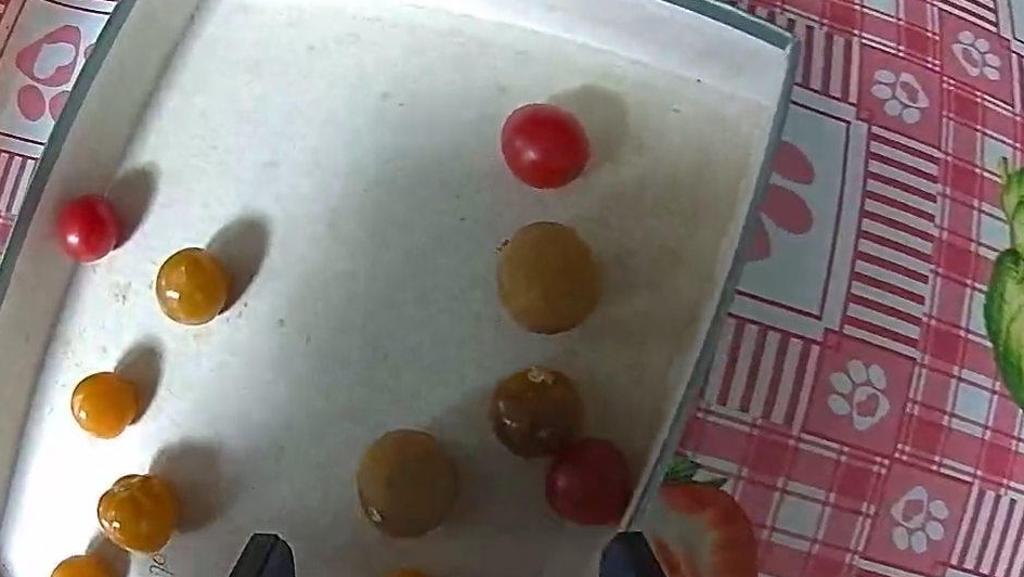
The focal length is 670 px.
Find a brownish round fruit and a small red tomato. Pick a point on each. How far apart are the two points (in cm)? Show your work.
Brownish round fruit: pixel (547, 273), depth ≈ 15.1 cm
Small red tomato: pixel (547, 146), depth ≈ 15.7 cm
Offset across the image ≈ 3.3 cm
Depth offset = 15.7 − 15.1 = 0.6 cm
Straight-line distance = √(offset across the image² + depth offset²) = √(3.3² + 0.6²) = 3.4 cm
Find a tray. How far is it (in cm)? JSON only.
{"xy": [295, 98], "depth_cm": 19.6}
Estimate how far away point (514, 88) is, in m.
0.179
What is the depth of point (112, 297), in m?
0.208
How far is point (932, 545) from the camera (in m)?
0.145
